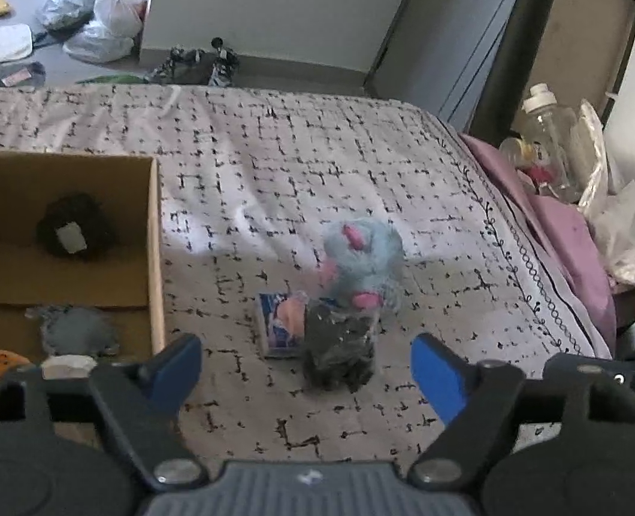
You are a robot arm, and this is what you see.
(1) what depth is the spot at pixel (387, 119) at
Solution: Approximately 25.4 inches.
(2) Point to a pink sheet.
Solution: (553, 219)
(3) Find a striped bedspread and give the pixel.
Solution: Not visible.
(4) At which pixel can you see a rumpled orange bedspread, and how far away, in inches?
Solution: No rumpled orange bedspread in this image.
(5) Looking at this photo, what's the depth of the spot at pixel (298, 46)?
Solution: Approximately 60.0 inches.
(6) Of the spot at pixel (598, 47) and the patterned bedspread near (302, 170), which is a longer way from the camera?
Solution: The spot at pixel (598, 47).
